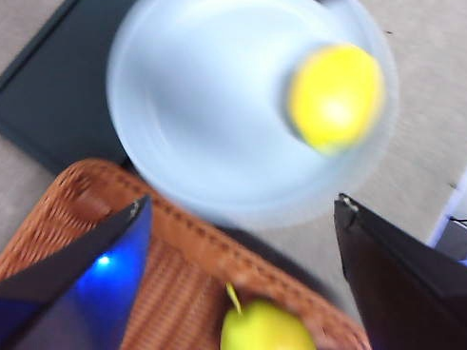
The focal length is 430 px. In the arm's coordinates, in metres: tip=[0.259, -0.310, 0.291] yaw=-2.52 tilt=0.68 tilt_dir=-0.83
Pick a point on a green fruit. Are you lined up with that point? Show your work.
Green fruit: pixel (257, 326)
Spot straight below the gripper: (275, 246)
Error right in the image ≈ -0.013 m
Error up in the image ≈ -0.059 m
Image right, in the arm's axes = (cos(yaw), sin(yaw)) = (cos(-2.52), sin(-2.52)) = (-0.813, -0.582)
Image up, in the arm's axes = (-sin(yaw), cos(yaw)) = (0.582, -0.813)
Move = error right × image right + error up × image up = -0.013 × (-0.813, -0.582) + (-0.059) × (0.582, -0.813) = (-0.024, 0.056) m
Goal = tip + move = (0.259, -0.310) + (-0.024, 0.056) = (0.235, -0.254) m
Distance to move = √((-0.024)² + 0.056²) = 0.061 m
Lined up (within 0.02 m)? 0.061 ≥ 0.02, so no
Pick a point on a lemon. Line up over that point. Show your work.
Lemon: pixel (337, 88)
Spot straight below the gripper: (275, 246)
Error right in the image ≈ 0.047 m
Error up in the image ≈ 0.090 m
Image right, in the arm's axes = (cos(yaw), sin(yaw)) = (cos(-2.52), sin(-2.52)) = (-0.813, -0.582)
Image up, in the arm's axes = (-sin(yaw), cos(yaw)) = (0.582, -0.813)
Move = error right × image right + error up × image up = 0.047 × (-0.813, -0.582) + 0.090 × (0.582, -0.813) = (0.014, -0.101) m
Goal = tip + move = (0.259, -0.310) + (0.014, -0.101) = (0.273, -0.411) m
Distance to move = √(0.014² + (-0.101)²) = 0.102 m
Lined up before moving (within 0.02 m)? 0.102 ≥ 0.02, so no
